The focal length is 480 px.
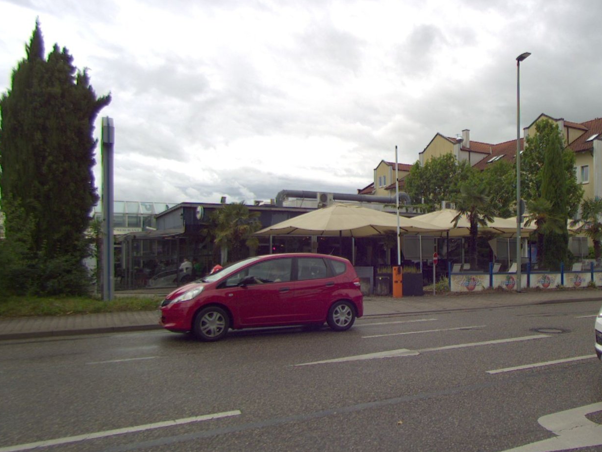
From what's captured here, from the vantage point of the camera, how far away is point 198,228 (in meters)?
24.6

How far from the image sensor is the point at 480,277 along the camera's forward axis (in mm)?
17203

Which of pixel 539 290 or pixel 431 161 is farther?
pixel 431 161

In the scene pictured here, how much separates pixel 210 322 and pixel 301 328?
1.71 meters

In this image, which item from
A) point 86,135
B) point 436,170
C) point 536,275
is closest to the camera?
point 86,135

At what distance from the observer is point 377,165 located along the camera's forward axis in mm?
68333

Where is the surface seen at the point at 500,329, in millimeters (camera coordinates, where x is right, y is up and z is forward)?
(3716, -1848, 8574)

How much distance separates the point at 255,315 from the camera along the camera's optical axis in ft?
29.0

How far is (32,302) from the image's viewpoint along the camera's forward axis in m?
11.8

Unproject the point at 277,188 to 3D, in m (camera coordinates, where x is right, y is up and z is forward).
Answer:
(-1.73, 2.85, 39.86)

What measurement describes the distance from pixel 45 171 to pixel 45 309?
13.5 ft

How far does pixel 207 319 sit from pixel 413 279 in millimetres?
9738

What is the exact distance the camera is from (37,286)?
43.5ft

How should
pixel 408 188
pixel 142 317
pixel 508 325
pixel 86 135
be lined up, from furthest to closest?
1. pixel 408 188
2. pixel 86 135
3. pixel 142 317
4. pixel 508 325

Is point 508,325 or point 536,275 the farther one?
point 536,275

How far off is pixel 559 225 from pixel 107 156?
60.3 ft

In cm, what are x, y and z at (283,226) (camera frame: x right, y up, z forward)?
(-84, -6, 2566)

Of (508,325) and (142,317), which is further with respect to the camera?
(142,317)

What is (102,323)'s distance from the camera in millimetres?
10072

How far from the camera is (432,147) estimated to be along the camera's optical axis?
182 ft

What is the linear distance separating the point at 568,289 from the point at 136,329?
15.3m

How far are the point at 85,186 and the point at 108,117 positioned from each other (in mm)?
2365

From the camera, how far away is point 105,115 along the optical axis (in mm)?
13775
